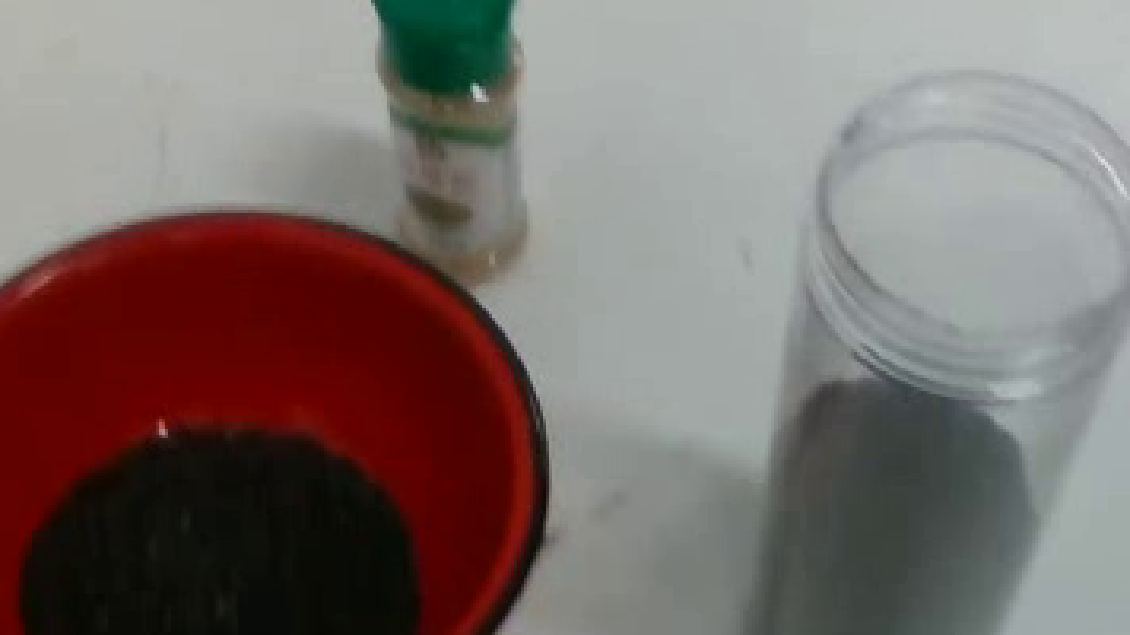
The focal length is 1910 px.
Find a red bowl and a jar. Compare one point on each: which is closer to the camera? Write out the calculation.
Red bowl: pixel (268, 322), depth ≈ 50.7 cm
Jar: pixel (972, 258), depth ≈ 36.0 cm
Compare the depths: 36.0 < 50.7
Closer: jar
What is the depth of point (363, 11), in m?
0.609
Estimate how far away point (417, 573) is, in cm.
50.4
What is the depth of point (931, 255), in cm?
35.9
